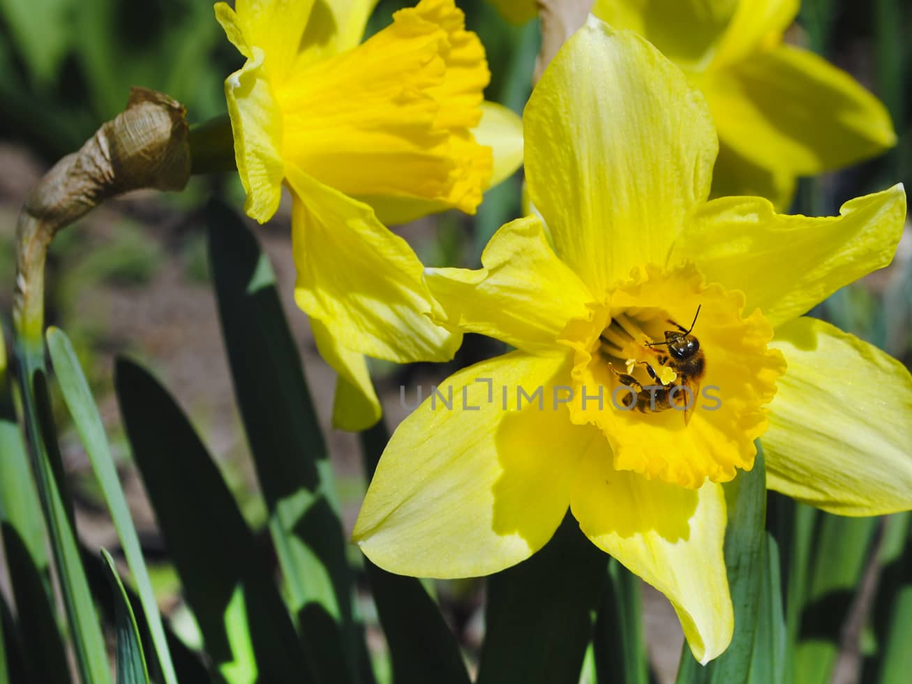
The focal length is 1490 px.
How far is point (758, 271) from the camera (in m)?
0.21
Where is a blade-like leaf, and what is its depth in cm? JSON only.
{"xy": [128, 543], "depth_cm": 21.3}
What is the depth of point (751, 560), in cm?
21.4
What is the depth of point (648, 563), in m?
0.21
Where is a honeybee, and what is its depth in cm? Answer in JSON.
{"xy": [684, 361], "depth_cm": 23.4}
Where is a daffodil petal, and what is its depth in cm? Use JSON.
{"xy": [615, 153], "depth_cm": 20.8}
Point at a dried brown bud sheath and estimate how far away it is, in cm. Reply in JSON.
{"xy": [95, 182], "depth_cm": 21.0}
